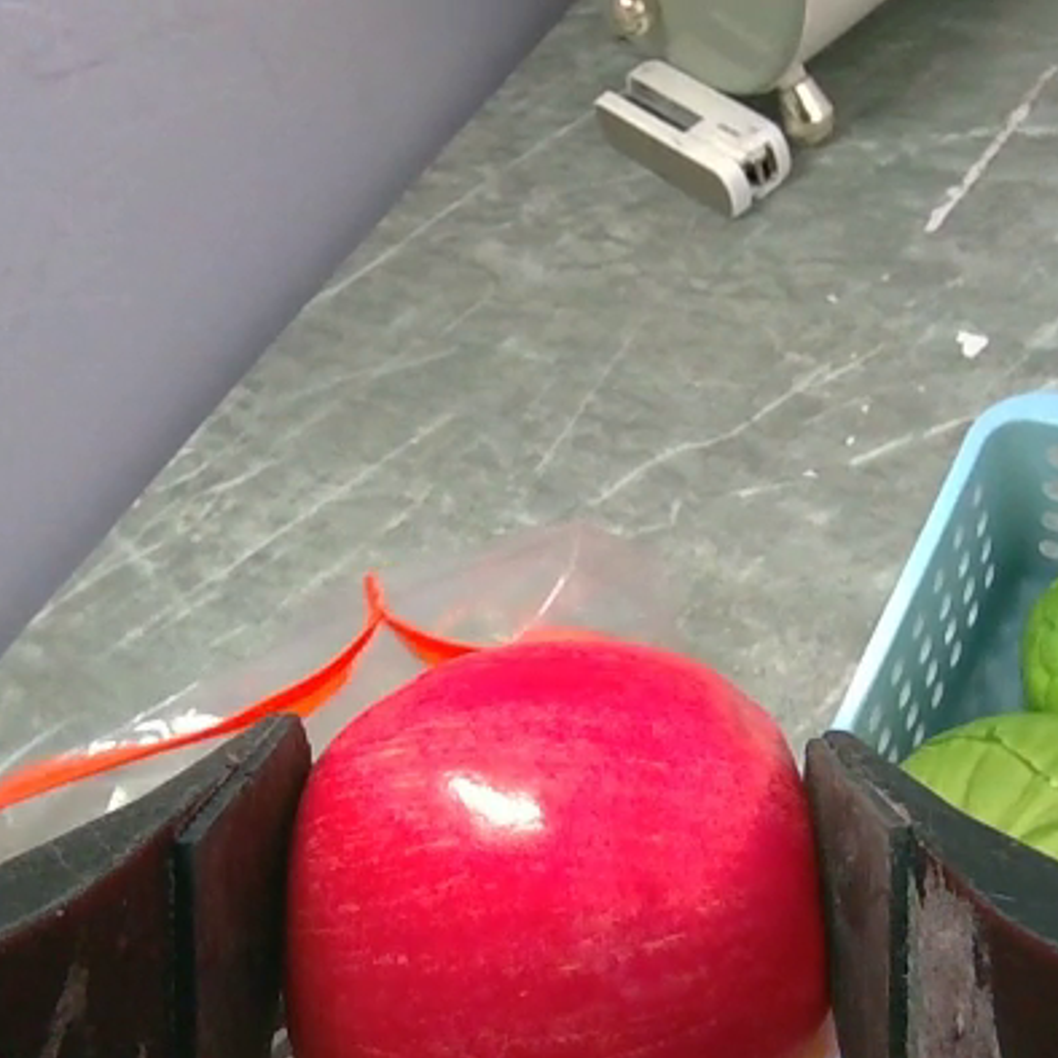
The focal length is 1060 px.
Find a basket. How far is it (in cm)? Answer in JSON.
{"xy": [1056, 476], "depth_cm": 30.4}
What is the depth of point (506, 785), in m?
0.121
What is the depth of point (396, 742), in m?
0.128
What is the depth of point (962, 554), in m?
0.305
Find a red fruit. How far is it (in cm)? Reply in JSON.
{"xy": [554, 992], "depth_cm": 11.1}
